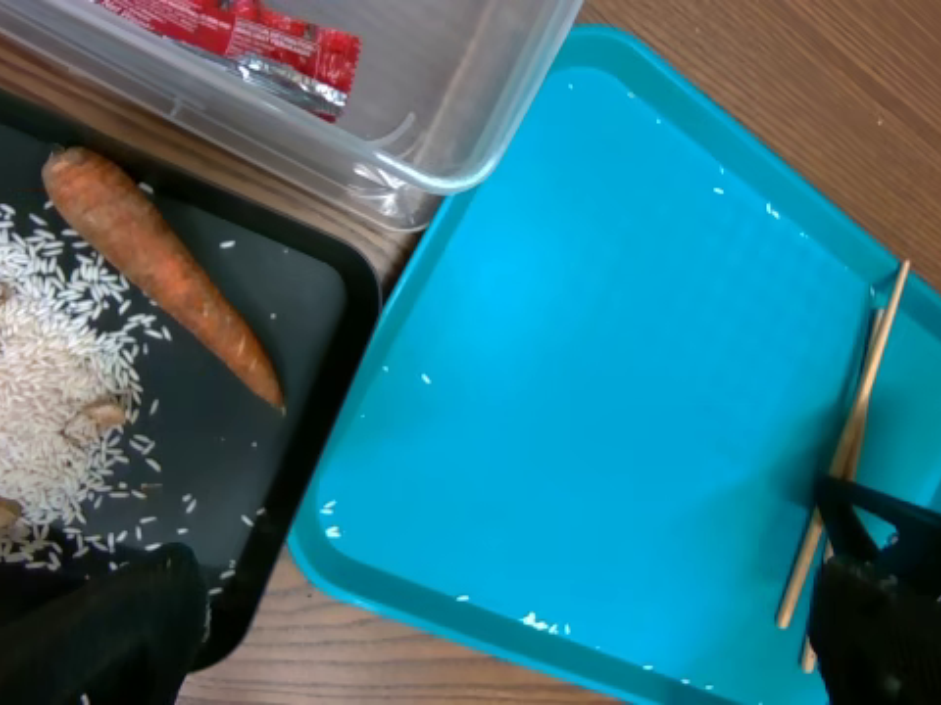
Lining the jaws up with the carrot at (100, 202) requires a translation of 15.1 cm left and 2.0 cm up.
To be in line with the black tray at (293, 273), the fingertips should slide 9.6 cm left.
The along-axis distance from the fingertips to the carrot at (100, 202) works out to 16.2 cm.
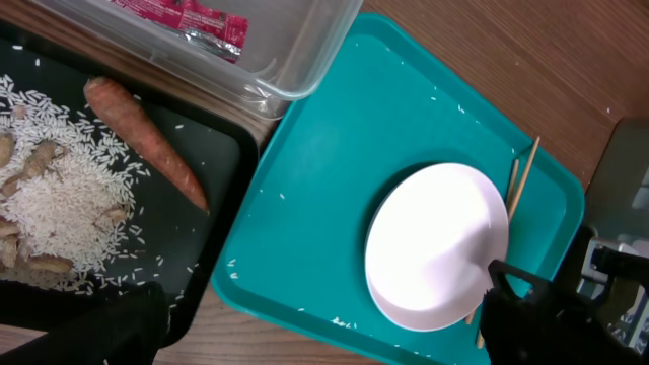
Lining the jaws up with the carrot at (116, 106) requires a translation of 15.0 cm left and 1.9 cm up.
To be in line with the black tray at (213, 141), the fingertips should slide 9.6 cm left.
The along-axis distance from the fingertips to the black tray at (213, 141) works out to 19.7 cm.
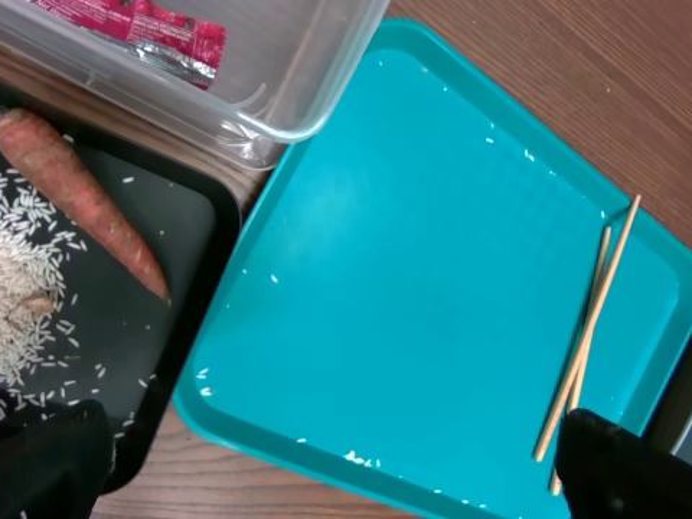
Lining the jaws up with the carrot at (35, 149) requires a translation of 15.1 cm left and 2.0 cm up.
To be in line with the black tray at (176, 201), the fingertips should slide 9.6 cm left.
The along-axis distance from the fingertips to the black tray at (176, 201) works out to 19.6 cm.
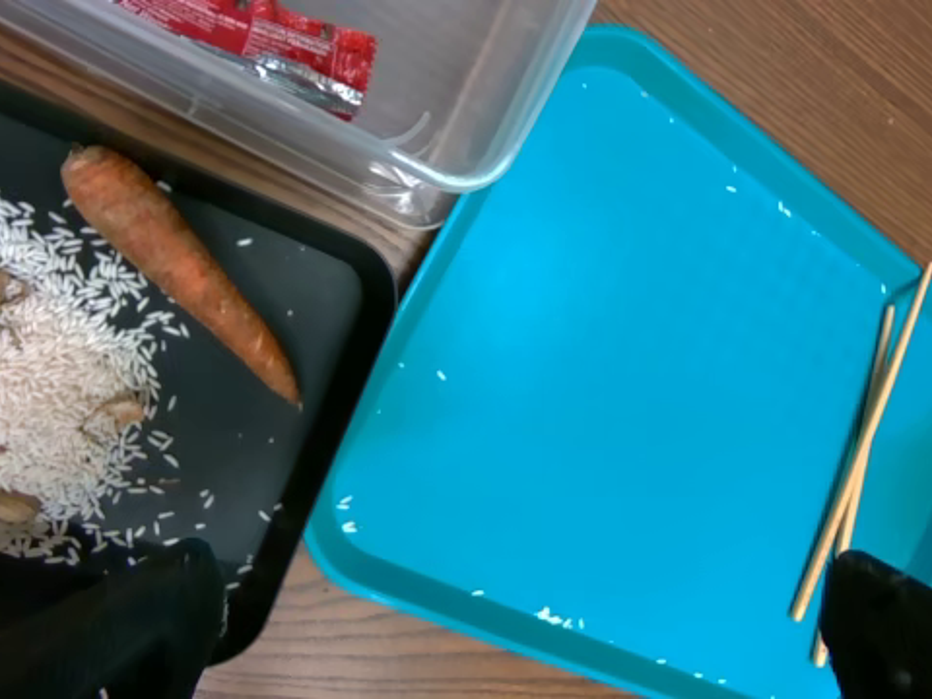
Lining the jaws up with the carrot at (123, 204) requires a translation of 15.0 cm left and 1.9 cm up.
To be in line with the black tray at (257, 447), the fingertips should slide 12.1 cm left.
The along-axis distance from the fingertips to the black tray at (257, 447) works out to 16.5 cm.
